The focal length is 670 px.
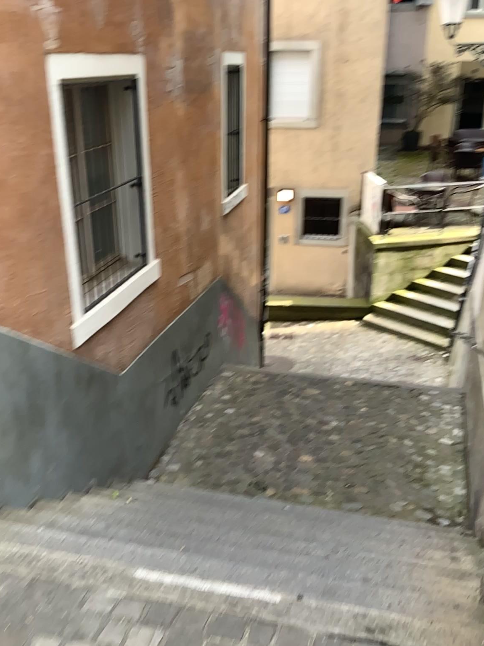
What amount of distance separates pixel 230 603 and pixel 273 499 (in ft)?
8.53

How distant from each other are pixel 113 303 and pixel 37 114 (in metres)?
1.45

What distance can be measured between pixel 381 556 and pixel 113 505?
146cm

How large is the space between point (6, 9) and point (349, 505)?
11.8 ft

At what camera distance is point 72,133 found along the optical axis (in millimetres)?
3606

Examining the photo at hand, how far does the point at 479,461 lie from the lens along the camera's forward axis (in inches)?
163

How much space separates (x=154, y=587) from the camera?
2.21m

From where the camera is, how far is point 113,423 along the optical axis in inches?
176

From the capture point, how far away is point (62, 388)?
368 centimetres

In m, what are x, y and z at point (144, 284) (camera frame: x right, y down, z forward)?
(-0.71, -0.28, 4.90)

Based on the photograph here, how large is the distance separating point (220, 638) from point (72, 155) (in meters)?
2.62

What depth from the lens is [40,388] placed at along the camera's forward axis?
3.41 metres

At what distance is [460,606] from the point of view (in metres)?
2.31

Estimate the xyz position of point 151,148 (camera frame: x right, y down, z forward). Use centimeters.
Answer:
(-64, -122, 476)

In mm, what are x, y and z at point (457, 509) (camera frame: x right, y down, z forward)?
(1434, 1239, 4490)

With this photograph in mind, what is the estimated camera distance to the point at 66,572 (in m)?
2.26

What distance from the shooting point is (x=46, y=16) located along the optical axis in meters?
3.22

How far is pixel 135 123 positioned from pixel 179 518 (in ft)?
8.46
